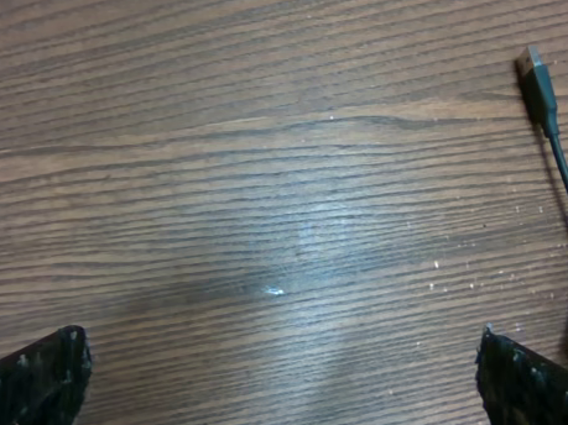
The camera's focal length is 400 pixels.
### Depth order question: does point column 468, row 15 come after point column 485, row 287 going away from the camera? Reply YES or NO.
YES.

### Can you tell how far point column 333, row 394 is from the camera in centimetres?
~17.5 centimetres.

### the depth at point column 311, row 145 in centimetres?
~19.8 centimetres.

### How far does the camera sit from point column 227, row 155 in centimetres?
~19.2 centimetres.

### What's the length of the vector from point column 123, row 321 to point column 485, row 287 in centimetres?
~16.7 centimetres.

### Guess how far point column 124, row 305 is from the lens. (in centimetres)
~17.4 centimetres.

